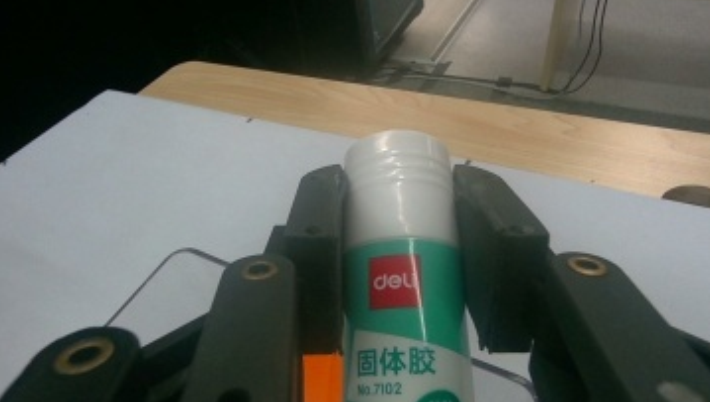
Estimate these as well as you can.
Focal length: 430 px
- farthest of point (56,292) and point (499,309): Point (56,292)
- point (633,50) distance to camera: 1460 mm
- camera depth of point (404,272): 87 mm
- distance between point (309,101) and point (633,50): 1509 mm
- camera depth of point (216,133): 378 mm
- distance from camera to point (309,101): 426 mm
